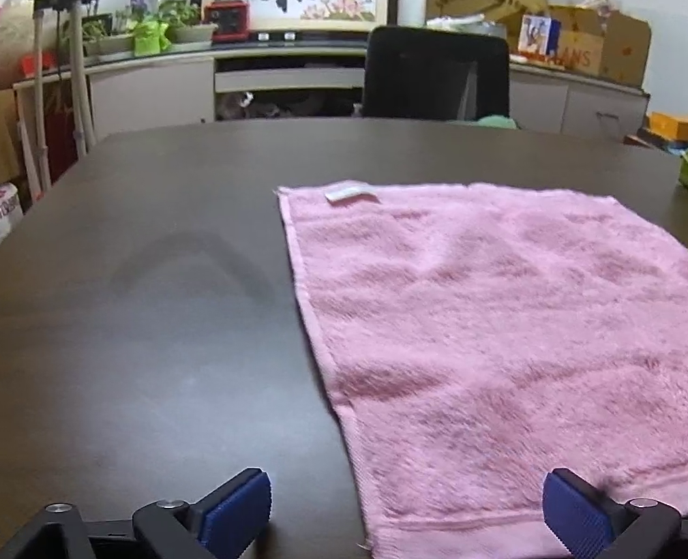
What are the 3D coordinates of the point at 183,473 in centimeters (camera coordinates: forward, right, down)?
(16.2, -5.8, 6.5)

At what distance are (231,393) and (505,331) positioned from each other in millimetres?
123

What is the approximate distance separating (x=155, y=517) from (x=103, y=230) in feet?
1.00

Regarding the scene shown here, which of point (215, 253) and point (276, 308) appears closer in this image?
point (276, 308)

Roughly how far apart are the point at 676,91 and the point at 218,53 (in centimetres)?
167.2

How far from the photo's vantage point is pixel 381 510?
145mm

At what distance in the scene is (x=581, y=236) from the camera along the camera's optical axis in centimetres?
31.7

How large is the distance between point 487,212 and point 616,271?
0.10 metres

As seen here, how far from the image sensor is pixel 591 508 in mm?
103

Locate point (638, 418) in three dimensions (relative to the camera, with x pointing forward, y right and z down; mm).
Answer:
(171, 116, 53)

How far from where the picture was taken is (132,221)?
36.0 centimetres

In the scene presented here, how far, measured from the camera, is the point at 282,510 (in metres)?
0.15

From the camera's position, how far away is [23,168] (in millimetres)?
1518

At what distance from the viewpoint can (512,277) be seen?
0.26 m

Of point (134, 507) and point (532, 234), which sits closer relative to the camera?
point (134, 507)

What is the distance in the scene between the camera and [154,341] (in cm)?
23.0

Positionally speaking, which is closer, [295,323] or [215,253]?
[295,323]

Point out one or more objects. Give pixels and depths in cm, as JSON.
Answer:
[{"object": "towel", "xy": [541, 358], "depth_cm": 20.4}]
